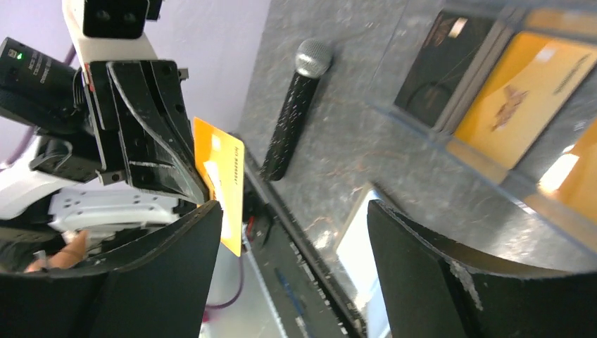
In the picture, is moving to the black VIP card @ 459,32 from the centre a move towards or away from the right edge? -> towards
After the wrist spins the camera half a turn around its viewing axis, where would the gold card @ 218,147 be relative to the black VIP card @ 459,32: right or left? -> right
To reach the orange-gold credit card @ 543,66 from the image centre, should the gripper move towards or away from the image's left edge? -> away from
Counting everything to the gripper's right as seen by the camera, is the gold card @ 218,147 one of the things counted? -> no
